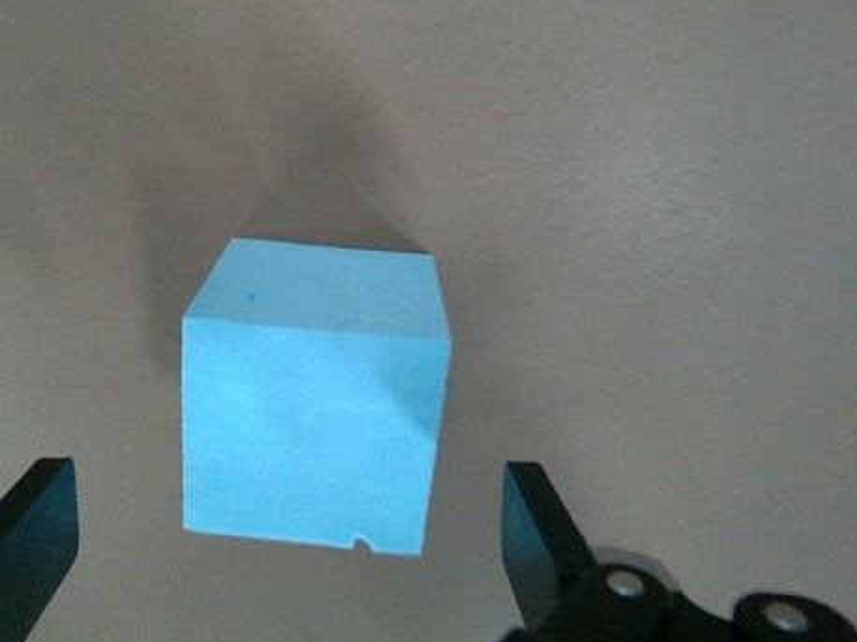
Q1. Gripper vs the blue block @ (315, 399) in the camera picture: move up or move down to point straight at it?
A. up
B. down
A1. A.

